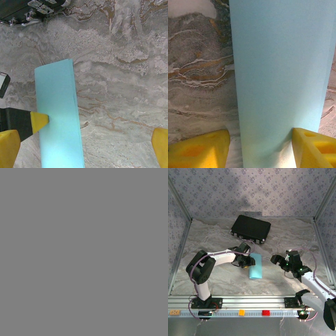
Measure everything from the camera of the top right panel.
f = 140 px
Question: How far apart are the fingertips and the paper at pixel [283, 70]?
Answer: Right now, the paper at pixel [283, 70] is 0.047 meters from the gripper tips.

